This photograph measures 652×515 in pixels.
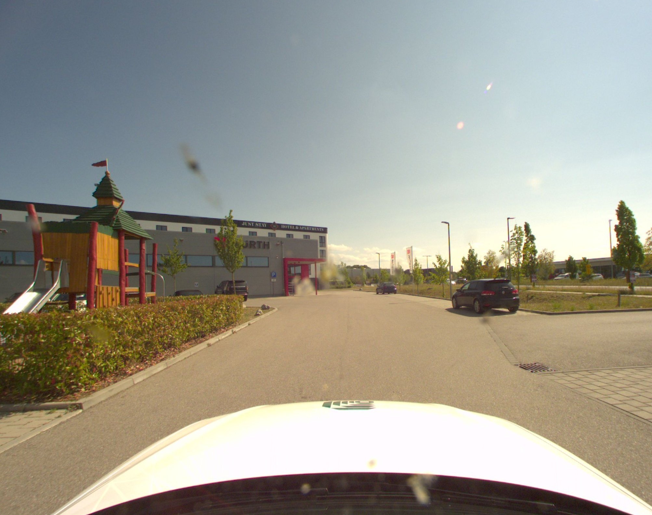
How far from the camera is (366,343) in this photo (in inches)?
295

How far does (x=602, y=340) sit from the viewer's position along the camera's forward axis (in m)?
6.66

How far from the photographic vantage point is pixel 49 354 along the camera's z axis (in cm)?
432

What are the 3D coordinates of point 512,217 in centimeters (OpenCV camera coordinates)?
(1820, -383, 3013)

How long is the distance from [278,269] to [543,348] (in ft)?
104

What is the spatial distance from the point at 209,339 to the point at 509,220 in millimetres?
31062

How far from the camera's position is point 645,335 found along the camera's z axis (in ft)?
22.6

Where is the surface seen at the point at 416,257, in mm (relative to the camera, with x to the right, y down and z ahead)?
(12770, 60, 43768)

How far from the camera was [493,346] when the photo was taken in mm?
6731

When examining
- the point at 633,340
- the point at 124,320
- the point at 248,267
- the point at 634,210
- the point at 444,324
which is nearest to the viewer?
the point at 124,320

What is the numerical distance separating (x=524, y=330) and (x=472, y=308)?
23.6 feet

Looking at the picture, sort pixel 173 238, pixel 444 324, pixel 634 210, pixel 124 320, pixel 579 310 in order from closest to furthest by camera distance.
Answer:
pixel 124 320 < pixel 444 324 < pixel 579 310 < pixel 634 210 < pixel 173 238

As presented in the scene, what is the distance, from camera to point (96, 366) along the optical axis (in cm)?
475

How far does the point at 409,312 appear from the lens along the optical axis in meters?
14.3

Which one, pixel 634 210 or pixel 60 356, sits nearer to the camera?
pixel 60 356

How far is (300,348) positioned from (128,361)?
10.9 feet

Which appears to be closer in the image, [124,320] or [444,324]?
[124,320]

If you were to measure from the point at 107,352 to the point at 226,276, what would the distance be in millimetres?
29467

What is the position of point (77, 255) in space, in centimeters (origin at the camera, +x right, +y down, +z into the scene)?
(-663, -1, 886)

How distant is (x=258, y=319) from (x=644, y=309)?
49.8 ft

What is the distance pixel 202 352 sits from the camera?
7184 millimetres

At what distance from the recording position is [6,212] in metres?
48.3

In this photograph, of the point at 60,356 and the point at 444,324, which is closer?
the point at 60,356
